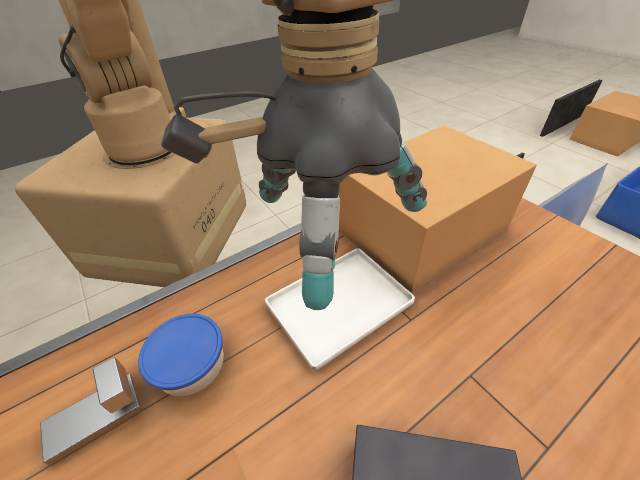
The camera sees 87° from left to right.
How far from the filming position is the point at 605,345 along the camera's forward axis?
1.751ft

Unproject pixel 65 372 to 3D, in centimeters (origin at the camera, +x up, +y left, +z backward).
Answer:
(-21.0, 40.3, -53.4)

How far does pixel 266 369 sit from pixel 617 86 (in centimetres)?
510.3

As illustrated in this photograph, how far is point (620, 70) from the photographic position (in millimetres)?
4151

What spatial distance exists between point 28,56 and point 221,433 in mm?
5997

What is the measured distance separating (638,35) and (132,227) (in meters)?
6.311

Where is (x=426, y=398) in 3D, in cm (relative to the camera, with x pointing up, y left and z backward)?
(-22.8, -15.3, -48.5)

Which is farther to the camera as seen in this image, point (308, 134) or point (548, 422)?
point (548, 422)

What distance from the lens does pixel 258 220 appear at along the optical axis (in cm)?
228.7

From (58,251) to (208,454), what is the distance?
2277 millimetres

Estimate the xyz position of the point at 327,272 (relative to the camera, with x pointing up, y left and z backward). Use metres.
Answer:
(-0.022, -0.005, -0.227)

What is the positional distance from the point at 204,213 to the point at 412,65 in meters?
4.699

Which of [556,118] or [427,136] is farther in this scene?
[556,118]

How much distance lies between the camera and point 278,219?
2287 millimetres

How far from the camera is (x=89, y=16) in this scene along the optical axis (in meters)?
0.513

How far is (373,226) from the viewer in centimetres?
63.0

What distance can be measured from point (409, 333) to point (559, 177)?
8.665 ft

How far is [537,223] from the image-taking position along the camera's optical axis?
29.49 inches

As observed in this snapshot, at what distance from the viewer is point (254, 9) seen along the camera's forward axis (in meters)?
5.626

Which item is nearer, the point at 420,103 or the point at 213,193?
the point at 213,193

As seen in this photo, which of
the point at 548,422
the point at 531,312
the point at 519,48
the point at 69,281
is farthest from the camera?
the point at 519,48

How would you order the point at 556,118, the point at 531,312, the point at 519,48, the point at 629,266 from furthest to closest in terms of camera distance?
the point at 519,48
the point at 556,118
the point at 629,266
the point at 531,312

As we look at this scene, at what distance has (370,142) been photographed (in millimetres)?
204
